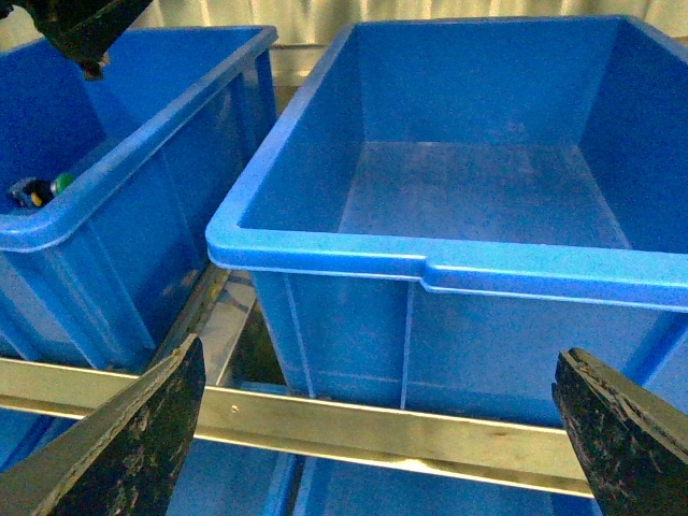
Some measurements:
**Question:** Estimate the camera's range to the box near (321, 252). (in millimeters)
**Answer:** In camera coordinates, the box near (321, 252) has a depth of 211 millimeters.

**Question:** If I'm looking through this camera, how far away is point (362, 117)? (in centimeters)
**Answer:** The camera is separated from point (362, 117) by 66.1 centimeters.

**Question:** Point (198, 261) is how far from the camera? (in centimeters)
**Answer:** Point (198, 261) lies at roughly 45.2 centimeters from the camera.

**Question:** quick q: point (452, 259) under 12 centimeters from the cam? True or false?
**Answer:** False.

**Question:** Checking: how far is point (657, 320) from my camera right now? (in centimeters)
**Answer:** The distance between the lens and point (657, 320) is 20.9 centimeters.

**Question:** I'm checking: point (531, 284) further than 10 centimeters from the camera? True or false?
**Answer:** True.

